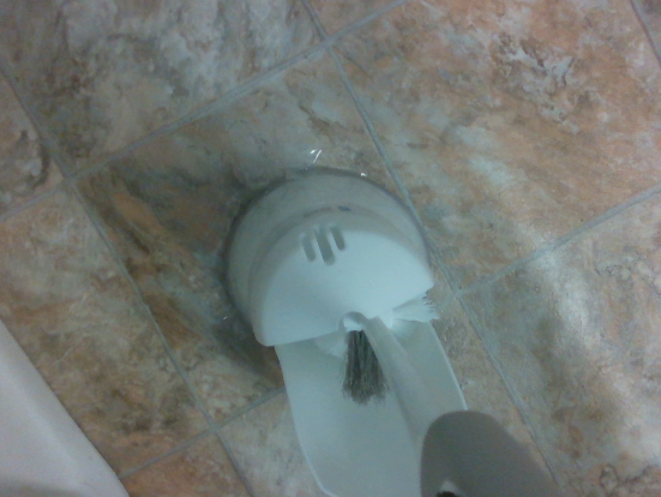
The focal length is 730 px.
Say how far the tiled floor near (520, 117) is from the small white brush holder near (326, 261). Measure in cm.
Straight line: 23.6 cm.
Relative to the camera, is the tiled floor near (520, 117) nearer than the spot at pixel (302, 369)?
nope
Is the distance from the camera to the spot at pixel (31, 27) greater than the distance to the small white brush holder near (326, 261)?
yep
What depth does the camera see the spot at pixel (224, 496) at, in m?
The camera is 0.528 m from the spot at pixel (224, 496).
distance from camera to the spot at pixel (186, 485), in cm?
Close to 52.7 cm.
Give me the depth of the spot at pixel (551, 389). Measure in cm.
Close to 52.9 cm.
